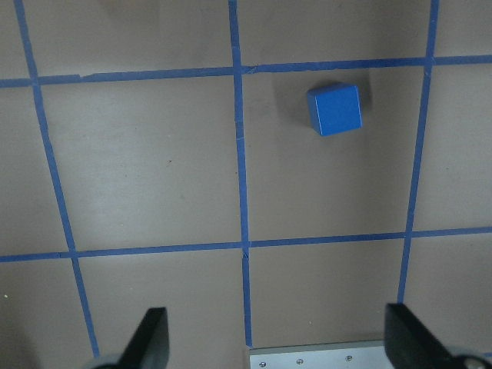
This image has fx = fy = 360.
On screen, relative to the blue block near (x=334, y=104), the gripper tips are lower.
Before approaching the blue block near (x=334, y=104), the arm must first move 3.3 inches right and 4.8 inches up.
